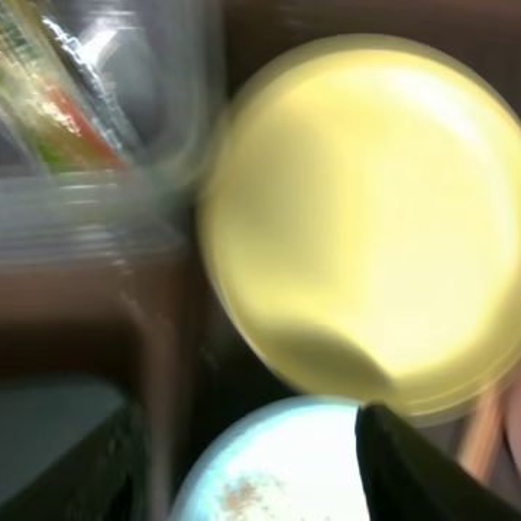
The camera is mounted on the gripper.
Question: Camera distance of the yellow plate near (381, 232)? No need to be exact.
Answer: 251 mm

Question: Does the extended centerline of the gripper come within 50 mm of the yellow plate near (381, 232)?
Answer: No

